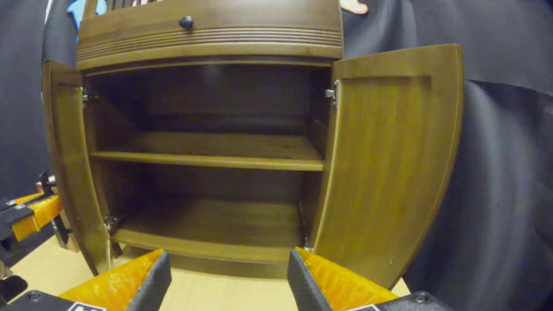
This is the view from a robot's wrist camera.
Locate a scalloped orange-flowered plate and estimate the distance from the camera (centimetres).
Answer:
This photo doesn't show any scalloped orange-flowered plate.
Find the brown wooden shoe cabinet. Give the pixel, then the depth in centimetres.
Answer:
x=208, y=23, 38.6 cm
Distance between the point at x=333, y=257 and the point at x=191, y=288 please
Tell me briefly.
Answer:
Close to 38.7 cm.
